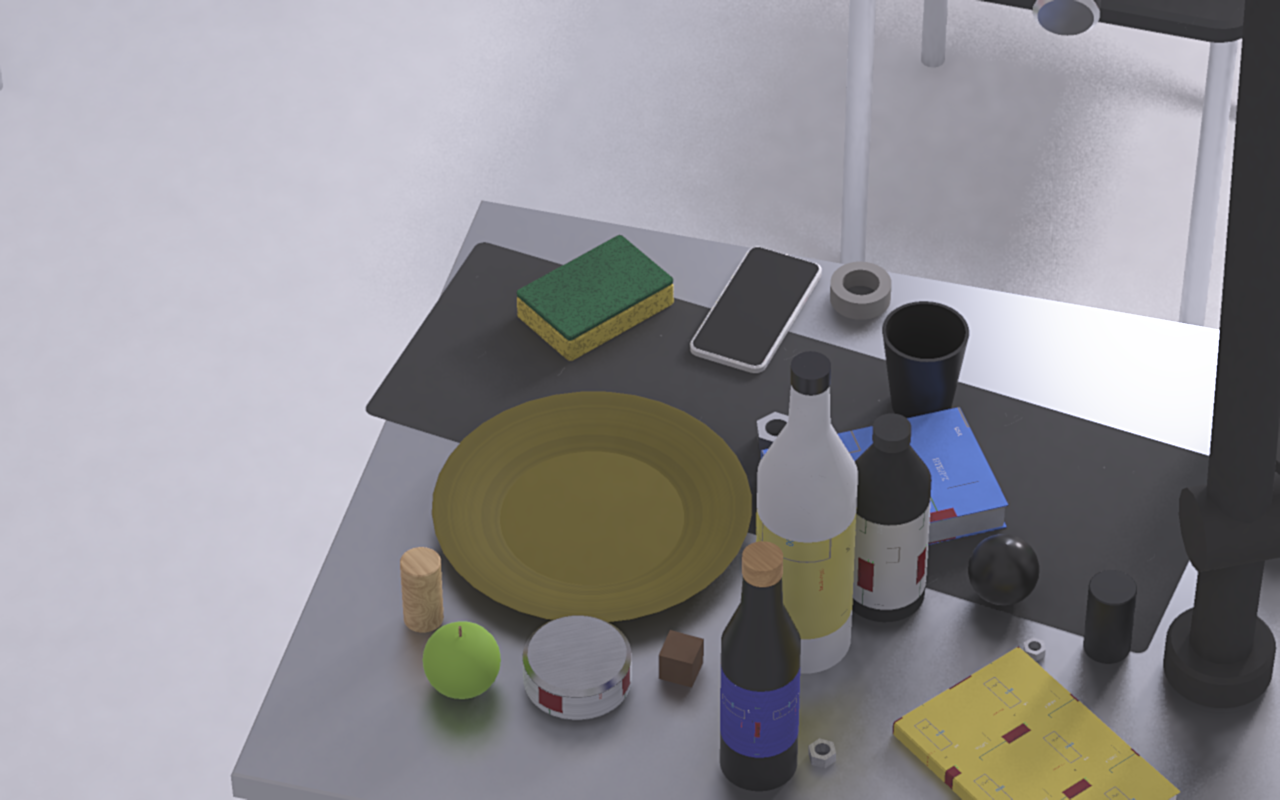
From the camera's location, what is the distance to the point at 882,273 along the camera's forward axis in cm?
365.7

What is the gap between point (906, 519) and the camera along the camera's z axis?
10.885 ft

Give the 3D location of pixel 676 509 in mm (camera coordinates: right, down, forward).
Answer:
(30, 89, 3481)

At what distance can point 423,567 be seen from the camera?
10.998ft

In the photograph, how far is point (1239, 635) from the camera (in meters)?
3.297

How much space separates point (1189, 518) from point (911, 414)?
368 mm

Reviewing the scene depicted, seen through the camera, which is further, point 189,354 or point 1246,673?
point 189,354

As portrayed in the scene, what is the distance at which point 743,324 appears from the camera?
362.8 cm

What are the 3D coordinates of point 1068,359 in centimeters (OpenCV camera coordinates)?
(36.1, -3.4, 360.8)

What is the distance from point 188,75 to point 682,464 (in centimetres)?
165.5

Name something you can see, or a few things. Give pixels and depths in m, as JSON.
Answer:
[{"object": "phone", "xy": [756, 309], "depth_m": 3.641}, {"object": "nut", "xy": [822, 747], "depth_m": 3.300}]

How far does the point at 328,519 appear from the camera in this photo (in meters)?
4.496

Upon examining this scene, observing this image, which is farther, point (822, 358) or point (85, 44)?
point (85, 44)

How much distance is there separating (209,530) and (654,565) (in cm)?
114.6

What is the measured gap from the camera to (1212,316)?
4.706m

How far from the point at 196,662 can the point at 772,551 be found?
1.345 meters

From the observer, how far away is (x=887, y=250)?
4785 mm
